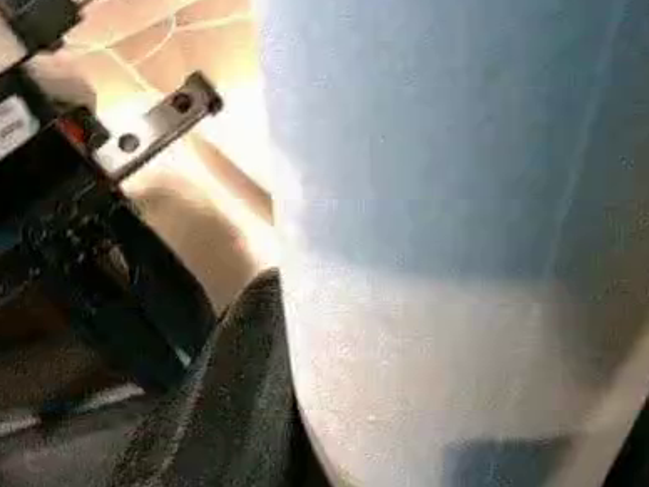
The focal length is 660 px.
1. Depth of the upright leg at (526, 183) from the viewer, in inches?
1.7
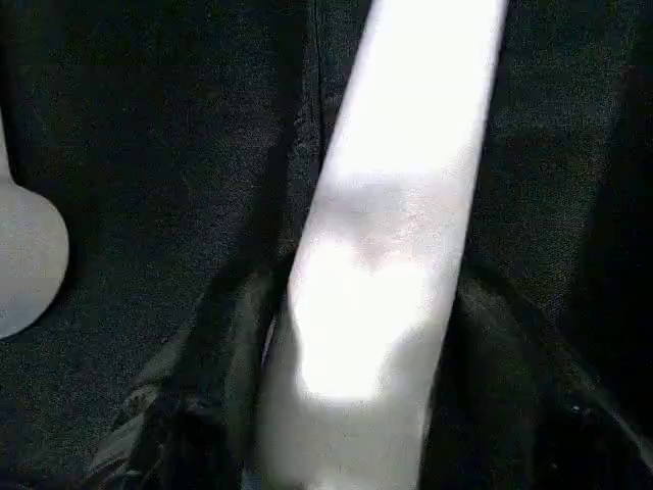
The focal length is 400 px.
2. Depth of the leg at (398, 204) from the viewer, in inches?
3.4
